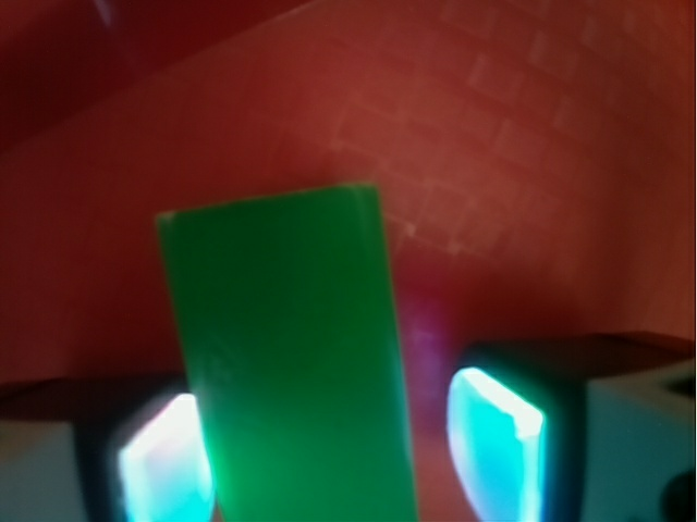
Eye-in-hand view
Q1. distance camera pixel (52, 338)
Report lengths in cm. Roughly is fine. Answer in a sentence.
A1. From the viewpoint of this photo, pixel (52, 338) is 7 cm away.

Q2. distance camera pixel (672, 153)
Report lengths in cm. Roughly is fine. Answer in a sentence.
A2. From the viewpoint of this photo, pixel (672, 153) is 7 cm away.

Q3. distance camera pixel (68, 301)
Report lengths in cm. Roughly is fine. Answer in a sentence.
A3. From the viewpoint of this photo, pixel (68, 301) is 7 cm away.

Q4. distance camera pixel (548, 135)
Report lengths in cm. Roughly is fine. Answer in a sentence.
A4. From the viewpoint of this photo, pixel (548, 135) is 7 cm away.

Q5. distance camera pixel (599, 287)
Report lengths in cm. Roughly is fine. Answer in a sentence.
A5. From the viewpoint of this photo, pixel (599, 287) is 7 cm away.

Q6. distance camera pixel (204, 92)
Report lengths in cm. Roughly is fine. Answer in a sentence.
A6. From the viewpoint of this photo, pixel (204, 92) is 6 cm away.

